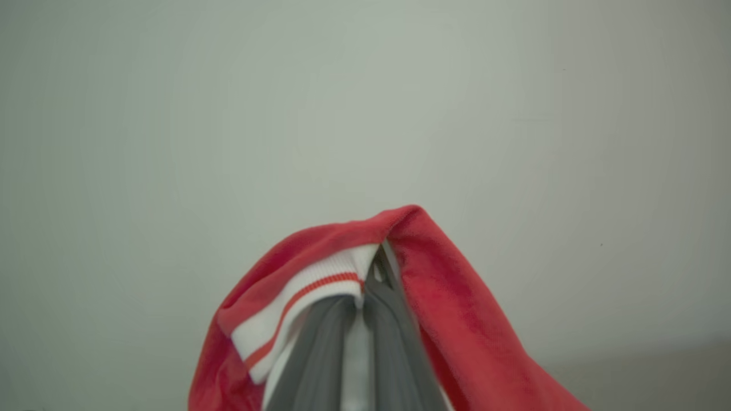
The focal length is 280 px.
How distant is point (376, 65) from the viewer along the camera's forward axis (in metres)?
0.590

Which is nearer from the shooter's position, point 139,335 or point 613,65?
point 613,65

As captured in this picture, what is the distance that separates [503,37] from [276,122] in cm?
52.2

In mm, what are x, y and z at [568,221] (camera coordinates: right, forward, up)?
(453, 600, 15)

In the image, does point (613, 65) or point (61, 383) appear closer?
point (613, 65)

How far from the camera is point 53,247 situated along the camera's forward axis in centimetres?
67.5

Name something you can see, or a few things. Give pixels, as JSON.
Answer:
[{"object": "garment", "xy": [451, 297]}]

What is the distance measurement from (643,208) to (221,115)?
96.1 centimetres

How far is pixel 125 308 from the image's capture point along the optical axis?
679mm

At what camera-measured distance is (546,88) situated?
57.6 cm

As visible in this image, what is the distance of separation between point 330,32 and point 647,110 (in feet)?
2.298

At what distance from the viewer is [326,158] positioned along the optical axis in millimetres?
623

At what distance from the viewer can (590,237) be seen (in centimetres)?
59.9

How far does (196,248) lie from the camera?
0.658 metres

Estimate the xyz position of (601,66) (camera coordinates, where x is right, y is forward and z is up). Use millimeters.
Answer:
(509, 561, 347)

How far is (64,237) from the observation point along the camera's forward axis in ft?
2.202

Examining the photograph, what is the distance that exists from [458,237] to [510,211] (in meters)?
0.127
